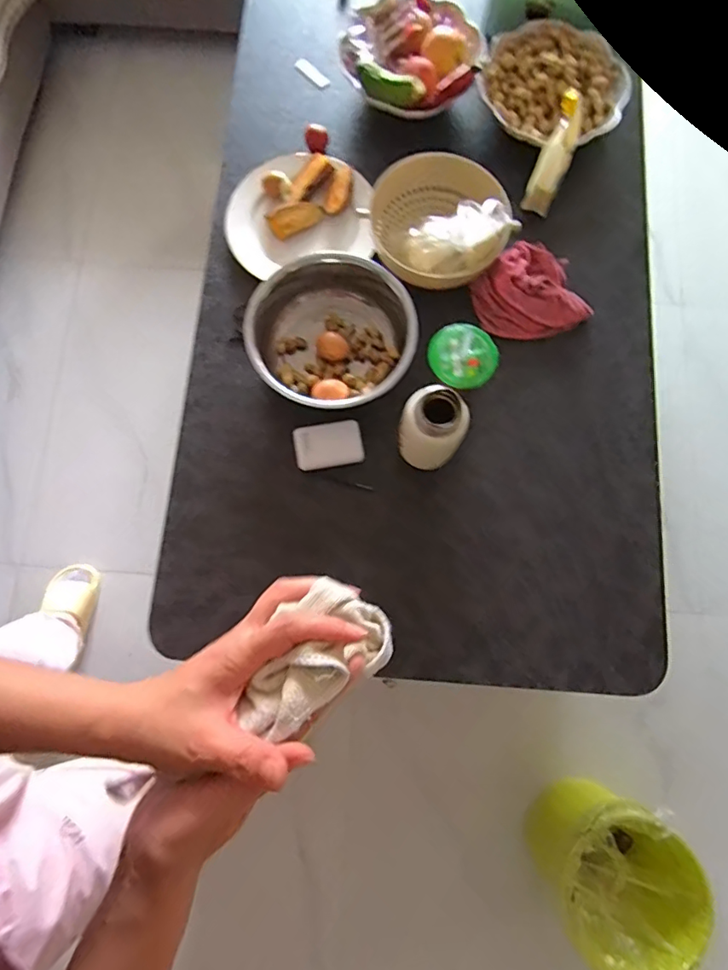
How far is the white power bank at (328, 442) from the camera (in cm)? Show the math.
Opposite edges: (294, 451), (362, 440)
Real span ≈ 10.2 cm
Span in the image = √((362 - 294)² + (451 - 440)²) = 69 px
Focal length ≈ 520 px
Distance = focal length · real span / span in the image = 520 · 10.2 / 69 = 76.9 cm
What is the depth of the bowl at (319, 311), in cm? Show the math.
Opposite edges: (242, 331), (419, 331)
Real span ≈ 26.1 cm
Span in the image = 419 - 242 = 177 px
Distance = focal length · real span / span in the image = 520 · 26.1 / 177 = 76.7 cm
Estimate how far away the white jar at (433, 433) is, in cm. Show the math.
Opposite edges: (432, 384), (432, 471)
Real span ≈ 11.7 cm
Span in the image = 471 - 384 = 87 px
Distance = focal length · real span / span in the image = 520 · 11.7 / 87 = 69.9 cm
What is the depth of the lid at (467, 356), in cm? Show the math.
Opposite edges: (426, 356), (500, 356)
Real span ≈ 10.2 cm
Span in the image = 500 - 426 = 74 px
Distance = focal length · real span / span in the image = 520 · 10.2 / 74 = 71.7 cm
